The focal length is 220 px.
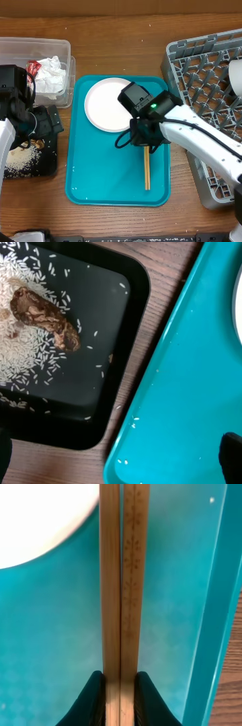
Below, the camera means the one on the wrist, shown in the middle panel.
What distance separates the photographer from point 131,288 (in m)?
0.212

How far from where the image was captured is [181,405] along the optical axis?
0.260 meters

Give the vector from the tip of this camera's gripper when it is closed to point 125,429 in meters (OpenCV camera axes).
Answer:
(0.009, 0.044, 0.161)

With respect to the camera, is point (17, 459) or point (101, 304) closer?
point (101, 304)

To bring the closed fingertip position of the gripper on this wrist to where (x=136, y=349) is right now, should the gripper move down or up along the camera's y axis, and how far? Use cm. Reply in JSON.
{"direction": "up", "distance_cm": 4.9}

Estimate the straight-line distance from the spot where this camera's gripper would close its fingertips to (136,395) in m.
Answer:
0.145

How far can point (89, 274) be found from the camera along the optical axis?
20.6cm

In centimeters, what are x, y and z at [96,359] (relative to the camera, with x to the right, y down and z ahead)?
(-2.6, -0.3, 23.1)

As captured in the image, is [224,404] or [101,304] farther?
[224,404]

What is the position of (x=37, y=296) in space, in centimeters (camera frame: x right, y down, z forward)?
(-7.5, -6.0, 19.5)

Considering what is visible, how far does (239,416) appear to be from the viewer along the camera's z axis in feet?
0.899

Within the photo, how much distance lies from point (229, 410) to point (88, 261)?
0.766 feet

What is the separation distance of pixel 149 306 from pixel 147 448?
172 millimetres

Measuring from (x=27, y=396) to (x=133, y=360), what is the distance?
0.397 ft

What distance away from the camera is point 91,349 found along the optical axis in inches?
8.96

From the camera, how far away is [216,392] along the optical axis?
26.0 centimetres

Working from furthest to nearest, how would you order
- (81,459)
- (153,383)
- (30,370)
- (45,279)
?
(81,459) > (153,383) > (30,370) > (45,279)

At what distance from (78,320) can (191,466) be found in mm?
237

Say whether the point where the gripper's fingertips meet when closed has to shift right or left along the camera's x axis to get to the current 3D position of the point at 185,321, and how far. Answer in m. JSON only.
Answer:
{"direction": "right", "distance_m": 0.070}

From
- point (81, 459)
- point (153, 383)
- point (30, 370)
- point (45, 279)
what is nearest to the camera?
point (45, 279)

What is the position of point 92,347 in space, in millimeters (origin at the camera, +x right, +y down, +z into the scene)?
(-30, -16, 227)

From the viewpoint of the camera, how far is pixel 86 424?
0.251m

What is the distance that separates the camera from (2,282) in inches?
7.72

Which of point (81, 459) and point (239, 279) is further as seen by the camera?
point (81, 459)

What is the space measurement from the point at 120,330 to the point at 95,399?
3.19 inches

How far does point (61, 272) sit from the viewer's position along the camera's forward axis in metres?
0.202

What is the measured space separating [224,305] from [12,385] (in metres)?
0.238
